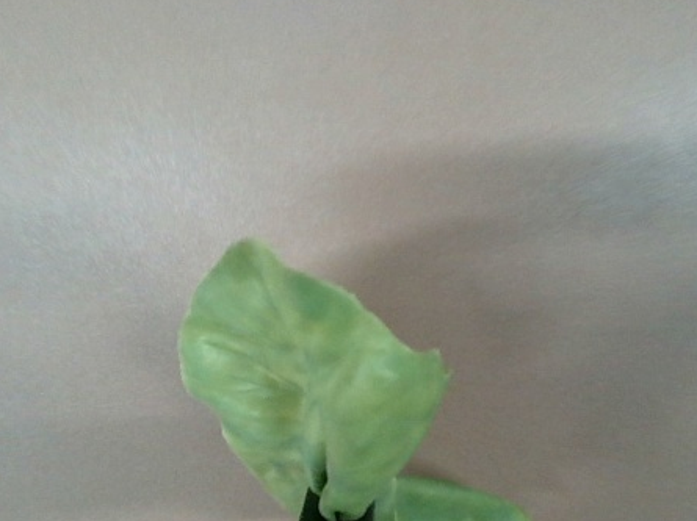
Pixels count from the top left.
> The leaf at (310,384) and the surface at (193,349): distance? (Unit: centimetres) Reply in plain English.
The vector from the leaf at (310,384) to the surface at (193,349) has a length of 3.3 cm.
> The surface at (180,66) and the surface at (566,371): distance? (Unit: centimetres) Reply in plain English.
The vector from the surface at (180,66) to the surface at (566,371) has a length of 17.3 cm.
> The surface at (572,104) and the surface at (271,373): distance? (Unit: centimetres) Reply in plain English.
The vector from the surface at (572,104) to the surface at (271,373) has a length of 13.9 cm.
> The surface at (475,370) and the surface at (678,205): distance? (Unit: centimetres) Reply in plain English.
The vector from the surface at (475,370) to the surface at (678,205) has a length of 9.3 cm.
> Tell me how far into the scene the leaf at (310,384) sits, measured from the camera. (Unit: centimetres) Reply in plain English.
In camera coordinates, the leaf at (310,384) has a depth of 14.5 cm.
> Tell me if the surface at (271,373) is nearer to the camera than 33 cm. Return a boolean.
true
